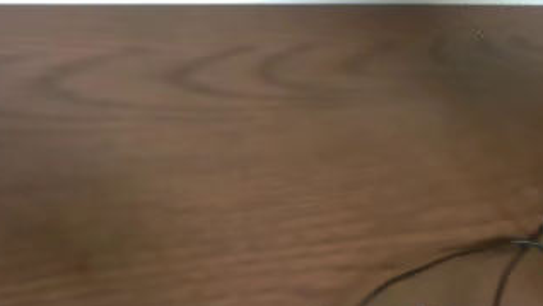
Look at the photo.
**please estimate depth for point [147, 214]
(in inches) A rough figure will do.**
roughly 19 inches

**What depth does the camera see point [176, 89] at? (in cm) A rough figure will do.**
roughly 56 centimeters

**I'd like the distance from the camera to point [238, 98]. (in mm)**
roughly 577 millimeters

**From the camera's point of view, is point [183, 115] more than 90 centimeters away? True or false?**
false

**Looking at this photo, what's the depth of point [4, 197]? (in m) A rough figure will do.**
roughly 0.47 meters

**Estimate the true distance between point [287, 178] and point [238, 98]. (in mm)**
roughly 102 millimeters

